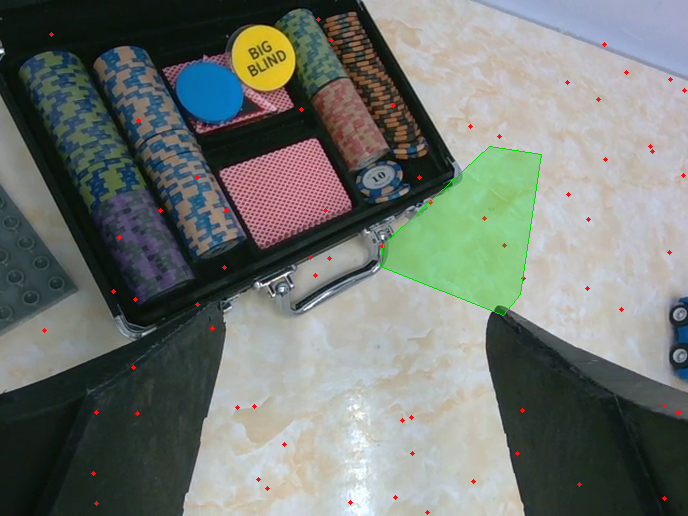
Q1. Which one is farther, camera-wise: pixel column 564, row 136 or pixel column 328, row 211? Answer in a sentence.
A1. Of pixel column 564, row 136 and pixel column 328, row 211, the camera is farther from pixel column 564, row 136.

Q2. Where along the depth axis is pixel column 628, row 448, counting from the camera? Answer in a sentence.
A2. Pixel column 628, row 448 appears at a camera distance of 7.1cm.

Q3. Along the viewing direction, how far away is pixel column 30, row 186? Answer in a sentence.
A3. Measured from the camera, pixel column 30, row 186 is 31.2cm away.

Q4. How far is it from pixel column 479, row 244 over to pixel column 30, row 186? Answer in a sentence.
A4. The estimated distance from pixel column 30, row 186 to pixel column 479, row 244 is 36.7cm.

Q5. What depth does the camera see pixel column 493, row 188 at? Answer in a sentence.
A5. The depth of pixel column 493, row 188 is 47.1cm.

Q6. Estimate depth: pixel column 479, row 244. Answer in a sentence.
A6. From where the picture was taken, pixel column 479, row 244 is about 44.4cm away.

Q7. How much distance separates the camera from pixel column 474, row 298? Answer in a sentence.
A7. The distance from the camera to pixel column 474, row 298 is 42.5cm.

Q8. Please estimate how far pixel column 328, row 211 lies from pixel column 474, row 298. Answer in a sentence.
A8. The distance of pixel column 328, row 211 from pixel column 474, row 298 is about 16.2cm.

